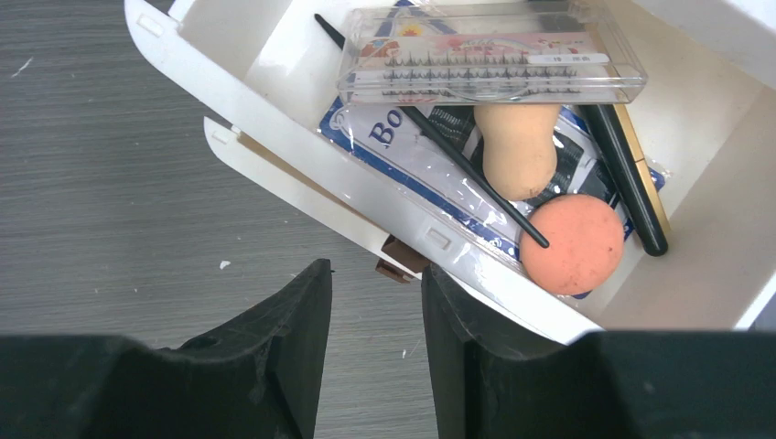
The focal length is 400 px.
range the pink round compact near (569, 267) to the black brush near (446, 148): 8.4 cm
required jaw opening for the pink round compact: 5.1 cm
